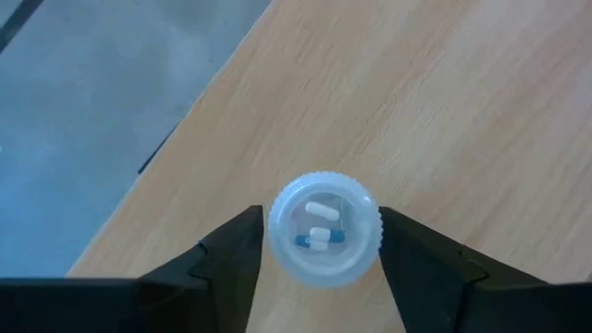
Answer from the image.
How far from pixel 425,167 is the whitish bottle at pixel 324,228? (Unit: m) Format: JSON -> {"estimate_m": 0.081}
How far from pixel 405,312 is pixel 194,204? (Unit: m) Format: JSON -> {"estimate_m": 0.101}
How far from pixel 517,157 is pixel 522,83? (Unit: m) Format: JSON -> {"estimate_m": 0.035}
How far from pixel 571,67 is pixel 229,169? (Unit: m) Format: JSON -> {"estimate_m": 0.168}
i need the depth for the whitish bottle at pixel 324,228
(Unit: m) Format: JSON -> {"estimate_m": 0.080}
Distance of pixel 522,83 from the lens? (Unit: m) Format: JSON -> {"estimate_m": 0.140}
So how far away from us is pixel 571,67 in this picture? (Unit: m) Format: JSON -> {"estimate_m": 0.140}
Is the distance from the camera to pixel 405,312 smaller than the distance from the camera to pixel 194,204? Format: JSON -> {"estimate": true}
